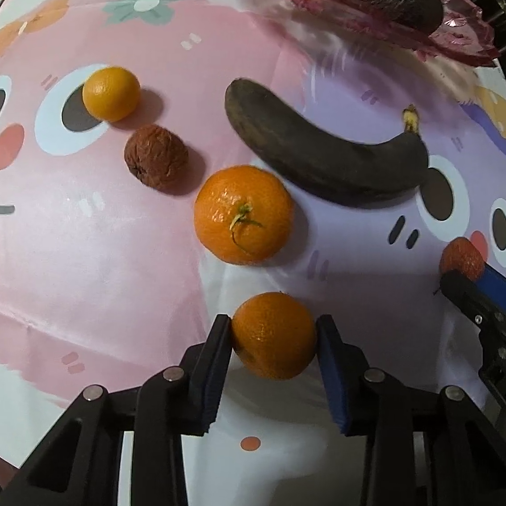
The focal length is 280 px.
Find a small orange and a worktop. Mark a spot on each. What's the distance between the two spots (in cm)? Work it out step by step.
Small orange: pixel (273, 334), depth ≈ 10.8 cm
Worktop: pixel (93, 264), depth ≈ 12.5 cm
Difference in the image plane ≈ 9.9 cm
Depth difference = 12.5 − 10.8 = 1.7 cm
Total distance = √(difference in the image plane² + depth difference²) = √(9.9² + 1.7²) = 10.0 cm
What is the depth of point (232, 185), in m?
0.108
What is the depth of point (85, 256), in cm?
12.4
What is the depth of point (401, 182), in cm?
13.7
